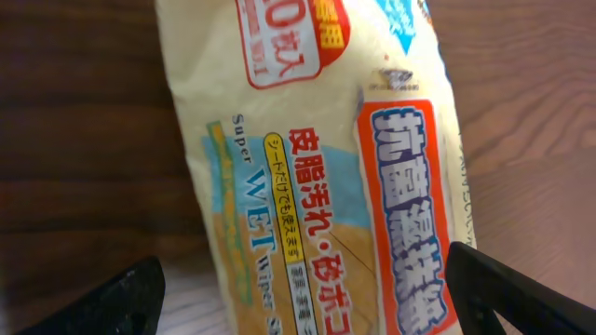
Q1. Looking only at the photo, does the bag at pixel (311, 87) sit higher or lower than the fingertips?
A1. Higher

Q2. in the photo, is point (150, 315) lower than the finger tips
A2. Yes

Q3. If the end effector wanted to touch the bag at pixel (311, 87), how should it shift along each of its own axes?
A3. Right by 4 millimeters, up by 57 millimeters, forward by 10 millimeters

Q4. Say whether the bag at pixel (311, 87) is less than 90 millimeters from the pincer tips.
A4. Yes

